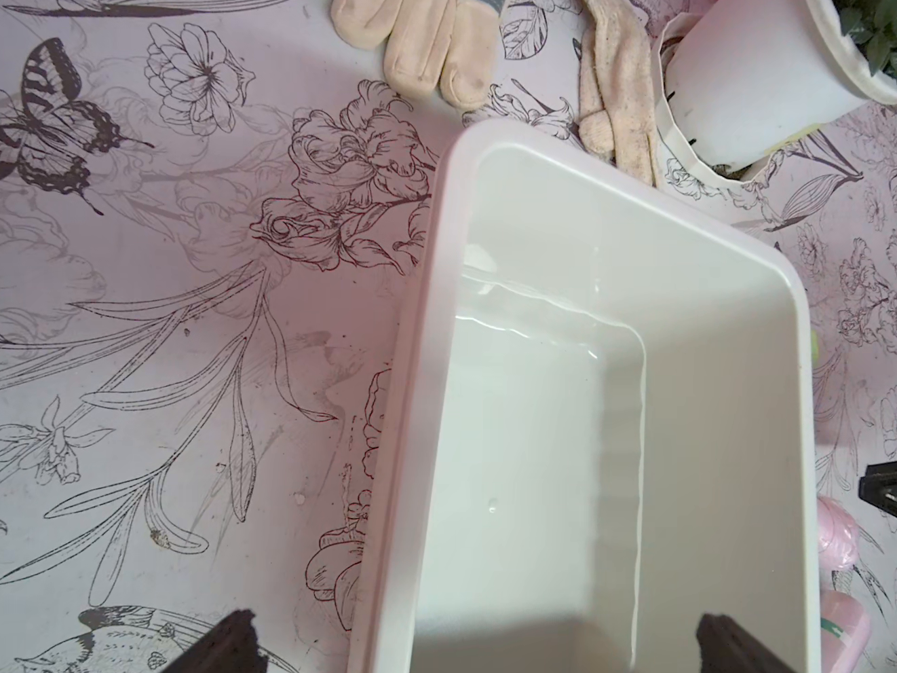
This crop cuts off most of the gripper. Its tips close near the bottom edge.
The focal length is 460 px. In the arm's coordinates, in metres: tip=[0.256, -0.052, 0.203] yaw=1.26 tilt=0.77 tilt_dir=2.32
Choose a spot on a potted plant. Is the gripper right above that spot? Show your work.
Potted plant: pixel (790, 53)
Where the gripper would land: (412, 589)
Gap right in the image ≈ 0.275 m
Gap up in the image ≈ 0.308 m
Image right, in the arm's axes = (cos(yaw), sin(yaw)) = (cos(1.26), sin(1.26)) = (0.306, 0.952)
Image up, in the arm's axes = (-sin(yaw), cos(yaw)) = (-0.952, 0.306)
Move = gap right × image right + gap up × image up = 0.275 × (0.306, 0.952) + 0.308 × (-0.952, 0.306) = (-0.209, 0.356) m
Goal = tip + move = (0.256, -0.052) + (-0.209, 0.356) = (0.047, 0.304) m
Length of the move = √((-0.209)² + 0.356²) = 0.413 m
Lined up (within 0.02 m)? 0.413 ≥ 0.02, so no
